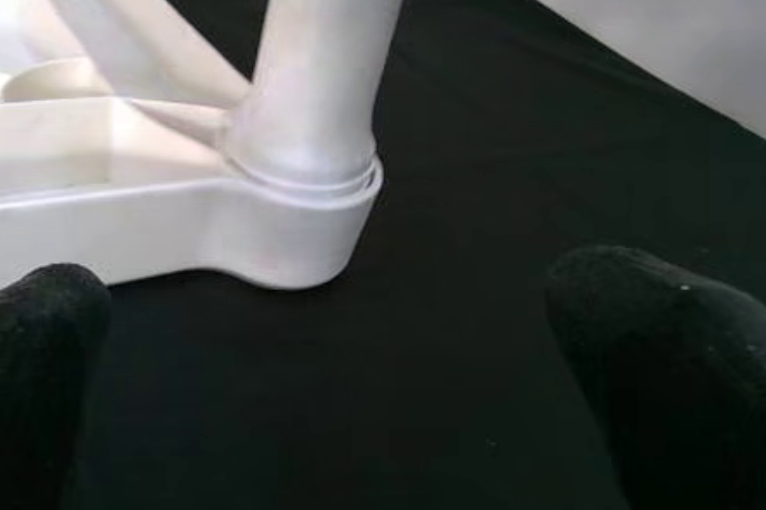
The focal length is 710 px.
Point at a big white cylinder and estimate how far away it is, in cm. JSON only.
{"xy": [299, 132], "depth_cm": 21.2}
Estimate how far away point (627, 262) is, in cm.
9.0
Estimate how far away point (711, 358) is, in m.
0.070
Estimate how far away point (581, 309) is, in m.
0.095
